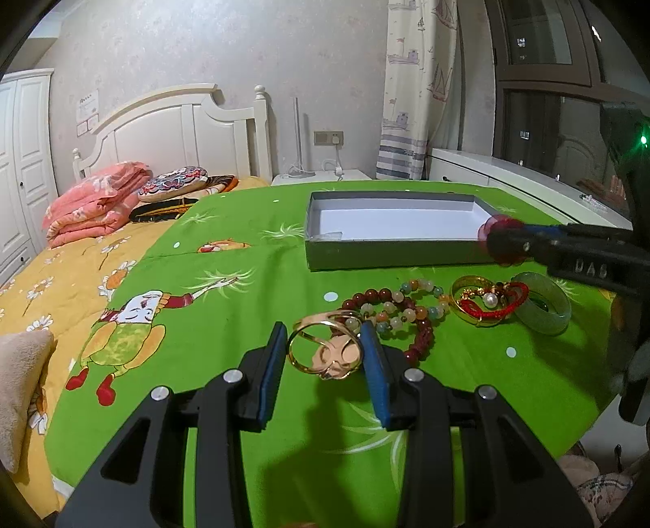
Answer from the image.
Find the depth of the white counter at column 528, row 195.
Answer: 46.8 cm.
Please report the distance between the lens and the green cartoon cloth at column 228, row 325.
Answer: 18.8 cm.
camera to the pearl at column 490, row 303 distance pls
Answer: 18.7 cm.
is the surface at column 252, row 166 nearer to camera compared to the grey tray at column 389, row 253
Answer: No.
